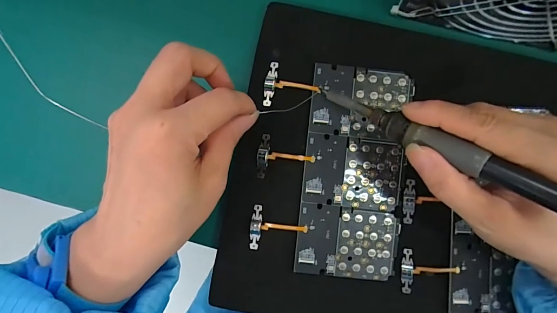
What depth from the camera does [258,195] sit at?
260mm

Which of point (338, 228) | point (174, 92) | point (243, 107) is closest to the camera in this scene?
point (174, 92)

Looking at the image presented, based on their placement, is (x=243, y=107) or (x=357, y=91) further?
(x=357, y=91)

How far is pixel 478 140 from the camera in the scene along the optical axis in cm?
17.2

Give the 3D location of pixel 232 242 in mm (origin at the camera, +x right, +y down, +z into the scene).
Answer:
(-37, 69, 259)

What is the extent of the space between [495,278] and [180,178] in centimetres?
25.6

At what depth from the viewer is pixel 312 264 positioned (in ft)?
0.841

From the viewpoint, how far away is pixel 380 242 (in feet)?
0.844

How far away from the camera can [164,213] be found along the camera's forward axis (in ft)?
0.547

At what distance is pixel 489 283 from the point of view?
0.845 ft

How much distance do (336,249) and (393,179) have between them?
2.81 inches

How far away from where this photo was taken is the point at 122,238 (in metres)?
0.169

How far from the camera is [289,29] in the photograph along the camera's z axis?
276 millimetres

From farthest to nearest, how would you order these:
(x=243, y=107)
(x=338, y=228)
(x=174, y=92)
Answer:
(x=338, y=228) > (x=243, y=107) > (x=174, y=92)

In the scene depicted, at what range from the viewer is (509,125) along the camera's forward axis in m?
0.166

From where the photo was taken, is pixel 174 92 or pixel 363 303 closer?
pixel 174 92

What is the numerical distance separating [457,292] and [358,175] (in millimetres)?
123

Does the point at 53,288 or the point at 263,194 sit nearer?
the point at 53,288

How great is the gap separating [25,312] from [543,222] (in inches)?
10.48

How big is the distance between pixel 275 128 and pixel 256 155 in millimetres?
27

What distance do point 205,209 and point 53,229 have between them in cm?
9.4

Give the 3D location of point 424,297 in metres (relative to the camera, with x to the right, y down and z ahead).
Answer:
(0.119, 0.115, 0.263)

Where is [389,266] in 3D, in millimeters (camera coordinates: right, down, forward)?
(88, 87, 256)
